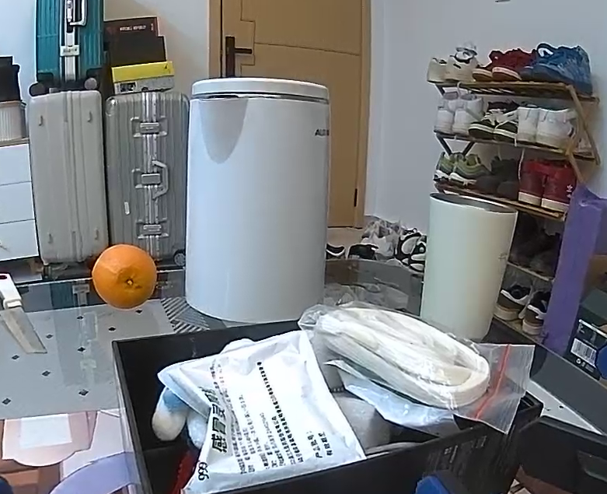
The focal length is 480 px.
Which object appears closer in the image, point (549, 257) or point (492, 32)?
point (549, 257)

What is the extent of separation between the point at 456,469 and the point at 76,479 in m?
0.191

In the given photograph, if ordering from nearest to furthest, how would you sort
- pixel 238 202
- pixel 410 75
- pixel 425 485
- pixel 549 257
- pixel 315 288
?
pixel 425 485 → pixel 238 202 → pixel 315 288 → pixel 549 257 → pixel 410 75

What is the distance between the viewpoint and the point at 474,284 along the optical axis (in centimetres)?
40.5

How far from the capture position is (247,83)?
15.55 inches

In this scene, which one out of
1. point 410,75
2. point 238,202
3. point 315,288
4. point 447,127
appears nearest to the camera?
point 238,202

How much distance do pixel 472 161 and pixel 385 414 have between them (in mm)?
1829

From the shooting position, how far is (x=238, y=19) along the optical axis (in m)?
2.284

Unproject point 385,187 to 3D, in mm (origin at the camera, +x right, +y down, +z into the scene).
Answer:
(469, -341, 2677)

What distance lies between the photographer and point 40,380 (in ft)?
0.993

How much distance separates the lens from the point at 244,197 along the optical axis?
0.418 metres

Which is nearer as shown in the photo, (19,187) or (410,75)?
(19,187)

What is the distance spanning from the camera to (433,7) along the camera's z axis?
2.134m

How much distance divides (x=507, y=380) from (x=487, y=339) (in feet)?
0.846

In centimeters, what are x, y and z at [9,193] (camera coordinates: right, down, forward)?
(-113.5, -25.8, 162.7)

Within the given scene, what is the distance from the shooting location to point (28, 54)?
1642 mm

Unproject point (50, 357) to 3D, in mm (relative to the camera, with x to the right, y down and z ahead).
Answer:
(-202, 85, 338)

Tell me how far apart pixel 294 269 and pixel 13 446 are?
0.960ft

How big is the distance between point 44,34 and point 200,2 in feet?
2.876

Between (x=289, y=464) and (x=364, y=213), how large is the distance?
2.767 m

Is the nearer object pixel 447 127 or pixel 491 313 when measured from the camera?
pixel 491 313

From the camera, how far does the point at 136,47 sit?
5.968ft

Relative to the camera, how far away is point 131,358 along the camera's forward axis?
0.220 metres
